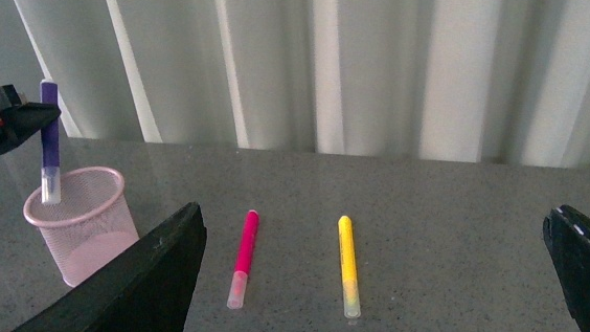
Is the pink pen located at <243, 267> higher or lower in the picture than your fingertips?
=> lower
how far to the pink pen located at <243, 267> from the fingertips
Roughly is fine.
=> around 39 cm
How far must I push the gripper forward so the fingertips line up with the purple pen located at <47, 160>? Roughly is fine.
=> around 26 cm
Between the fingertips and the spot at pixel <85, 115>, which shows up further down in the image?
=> the fingertips
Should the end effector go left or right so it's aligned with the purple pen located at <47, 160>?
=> left
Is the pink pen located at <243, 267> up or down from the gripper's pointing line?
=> down
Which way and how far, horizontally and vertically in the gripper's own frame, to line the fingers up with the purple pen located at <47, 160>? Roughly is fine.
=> left: 29 cm, then down: 17 cm
